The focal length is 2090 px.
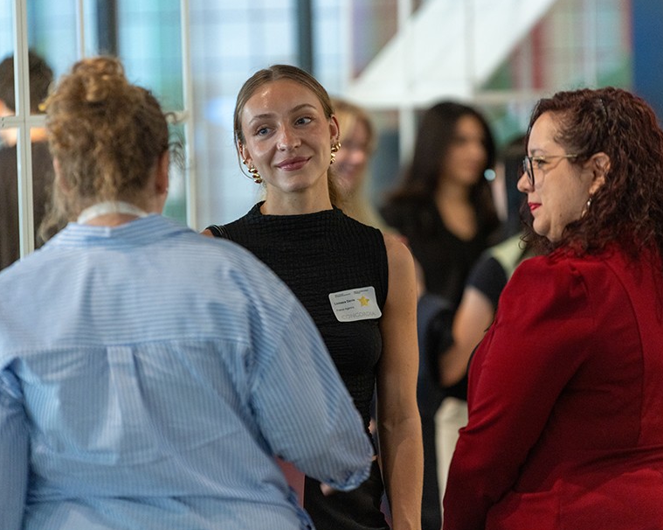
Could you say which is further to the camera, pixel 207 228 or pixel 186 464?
pixel 207 228

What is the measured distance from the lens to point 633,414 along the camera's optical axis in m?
3.86

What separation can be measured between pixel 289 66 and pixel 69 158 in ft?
4.83

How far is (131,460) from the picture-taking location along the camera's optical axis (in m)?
3.03

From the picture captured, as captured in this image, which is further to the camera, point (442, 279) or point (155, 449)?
point (442, 279)

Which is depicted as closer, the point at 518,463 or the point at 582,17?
the point at 518,463

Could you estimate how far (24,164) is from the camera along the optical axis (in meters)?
4.59

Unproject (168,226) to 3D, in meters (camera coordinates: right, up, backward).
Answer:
(-0.25, 0.06, -3.15)

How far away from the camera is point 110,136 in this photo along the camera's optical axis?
10.1 ft

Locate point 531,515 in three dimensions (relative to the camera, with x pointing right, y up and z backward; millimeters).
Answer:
(376, -470, -3922)

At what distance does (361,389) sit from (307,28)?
40.4 feet

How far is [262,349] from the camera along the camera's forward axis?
10.2 feet

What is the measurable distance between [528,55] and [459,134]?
9.15m

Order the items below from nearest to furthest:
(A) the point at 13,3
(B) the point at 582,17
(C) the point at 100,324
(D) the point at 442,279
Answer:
(C) the point at 100,324, (A) the point at 13,3, (D) the point at 442,279, (B) the point at 582,17

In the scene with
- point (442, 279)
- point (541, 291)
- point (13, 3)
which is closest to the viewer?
point (541, 291)

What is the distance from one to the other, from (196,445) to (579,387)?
41.8 inches

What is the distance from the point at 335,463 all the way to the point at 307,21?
13.4 metres

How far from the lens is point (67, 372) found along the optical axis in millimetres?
2996

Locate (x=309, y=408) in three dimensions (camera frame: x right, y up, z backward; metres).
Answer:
(-0.03, -0.22, -3.16)

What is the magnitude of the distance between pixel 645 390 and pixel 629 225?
0.34 meters

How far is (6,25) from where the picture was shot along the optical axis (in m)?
4.59

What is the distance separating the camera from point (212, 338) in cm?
301

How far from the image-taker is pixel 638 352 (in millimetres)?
3840
